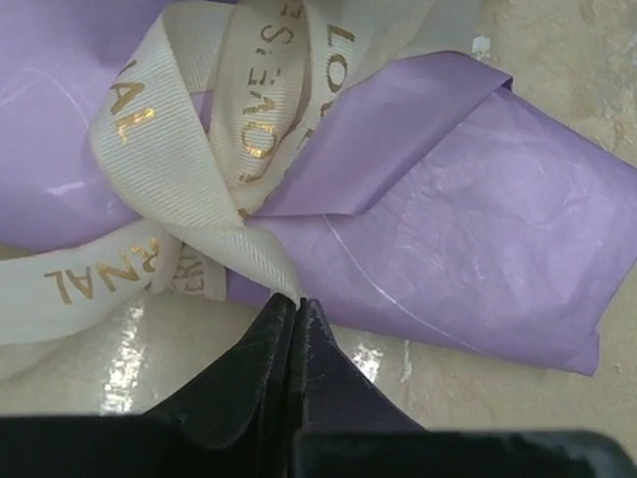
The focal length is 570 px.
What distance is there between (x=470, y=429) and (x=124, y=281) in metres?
0.137

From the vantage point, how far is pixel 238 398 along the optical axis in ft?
0.274

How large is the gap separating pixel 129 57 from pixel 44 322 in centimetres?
7.7

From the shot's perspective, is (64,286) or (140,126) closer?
(140,126)

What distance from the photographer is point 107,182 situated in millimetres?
150

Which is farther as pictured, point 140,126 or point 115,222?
point 115,222

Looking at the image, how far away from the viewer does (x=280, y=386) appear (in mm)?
90

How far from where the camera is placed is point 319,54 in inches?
5.86

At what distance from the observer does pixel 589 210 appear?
0.179 m

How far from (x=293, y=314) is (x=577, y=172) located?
0.109 metres

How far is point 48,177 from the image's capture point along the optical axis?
0.148m

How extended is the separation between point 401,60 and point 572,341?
10.5 cm

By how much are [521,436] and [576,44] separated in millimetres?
227

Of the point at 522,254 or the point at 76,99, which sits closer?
the point at 76,99

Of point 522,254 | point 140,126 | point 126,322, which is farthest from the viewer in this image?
point 126,322

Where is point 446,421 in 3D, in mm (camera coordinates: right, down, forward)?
(49, 70, 220)

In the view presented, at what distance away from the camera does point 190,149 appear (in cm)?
13.7

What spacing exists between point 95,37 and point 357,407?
12.3 centimetres

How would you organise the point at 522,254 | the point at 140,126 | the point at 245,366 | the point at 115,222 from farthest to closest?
the point at 522,254 > the point at 115,222 > the point at 140,126 > the point at 245,366

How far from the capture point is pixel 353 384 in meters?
0.090

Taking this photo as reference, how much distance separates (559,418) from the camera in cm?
22.5

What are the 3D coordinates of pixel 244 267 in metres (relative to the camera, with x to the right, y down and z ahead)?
(-0.018, 0.007, 0.140)

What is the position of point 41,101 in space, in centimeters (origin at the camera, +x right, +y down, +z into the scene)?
(-7.2, -3.6, 14.6)
